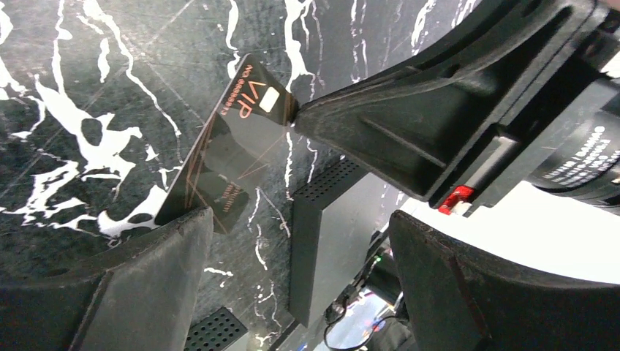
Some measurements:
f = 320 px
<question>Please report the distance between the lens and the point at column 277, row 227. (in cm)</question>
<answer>about 22.1 centimetres</answer>
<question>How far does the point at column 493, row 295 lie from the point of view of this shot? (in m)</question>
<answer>about 0.068 metres</answer>
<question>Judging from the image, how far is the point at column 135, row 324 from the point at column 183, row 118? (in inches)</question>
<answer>about 3.0 inches</answer>
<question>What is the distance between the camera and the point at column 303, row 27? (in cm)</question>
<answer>about 15.5 centimetres</answer>
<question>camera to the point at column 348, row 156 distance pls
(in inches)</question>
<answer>about 6.6 inches</answer>
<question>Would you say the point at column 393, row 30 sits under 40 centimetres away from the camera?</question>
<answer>yes</answer>
